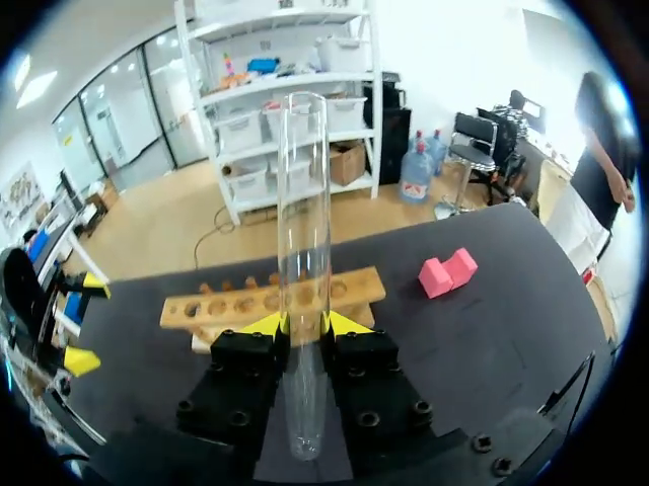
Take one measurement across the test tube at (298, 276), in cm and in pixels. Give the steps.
Physical size ~ 2.3 cm
Edges: (279, 276), (330, 276)
Size in pixels = 330 - 279 = 51 px
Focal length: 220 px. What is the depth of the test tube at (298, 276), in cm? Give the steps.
Depth = focal length * physical size / size in pixels = 220 * 2.3 / 51 = 9.9 cm
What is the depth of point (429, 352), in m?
0.21
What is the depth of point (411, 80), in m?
1.40
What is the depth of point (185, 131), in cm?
257.6
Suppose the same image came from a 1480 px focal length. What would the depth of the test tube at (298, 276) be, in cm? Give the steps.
Depth = focal length * physical size / size in pixels = 1480 * 2.3 / 51 = 66.7 cm
